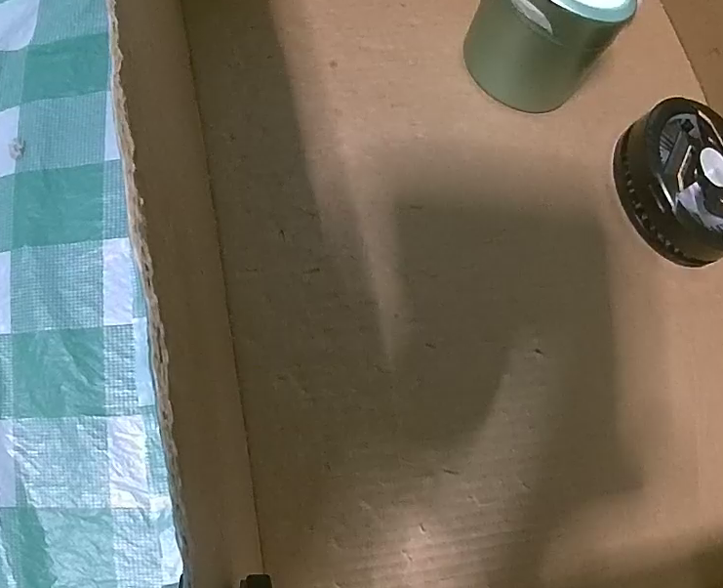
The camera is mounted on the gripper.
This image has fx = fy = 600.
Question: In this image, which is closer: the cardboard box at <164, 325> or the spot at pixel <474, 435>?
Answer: The cardboard box at <164, 325>.

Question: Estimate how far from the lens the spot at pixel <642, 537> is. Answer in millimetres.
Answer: 199 millimeters.

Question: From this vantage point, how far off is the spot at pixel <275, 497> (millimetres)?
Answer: 177 millimeters.

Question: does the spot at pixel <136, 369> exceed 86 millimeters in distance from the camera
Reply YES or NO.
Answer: YES.

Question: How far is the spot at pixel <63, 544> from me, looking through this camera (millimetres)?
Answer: 169 millimeters.

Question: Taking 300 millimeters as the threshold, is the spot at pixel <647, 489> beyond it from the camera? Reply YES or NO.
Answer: NO.

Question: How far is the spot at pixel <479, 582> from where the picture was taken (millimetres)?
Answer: 185 millimeters.

